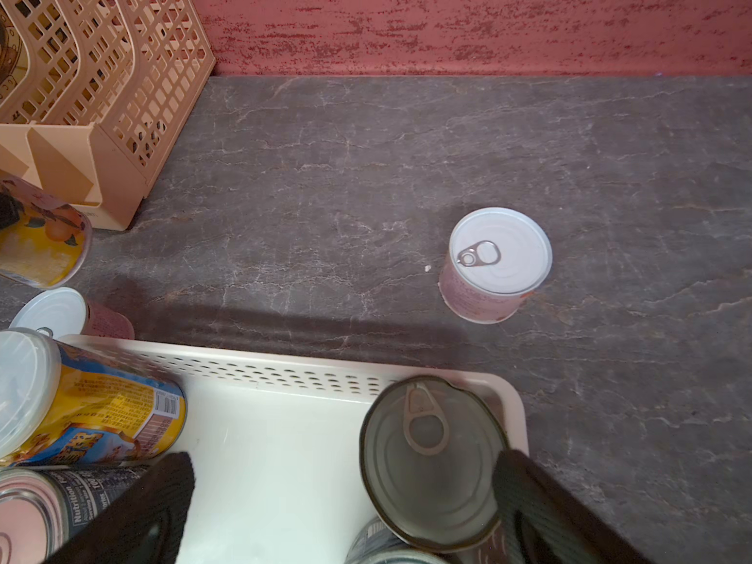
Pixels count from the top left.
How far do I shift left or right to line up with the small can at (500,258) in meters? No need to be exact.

right 0.13

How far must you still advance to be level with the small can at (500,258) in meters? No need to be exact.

0.18

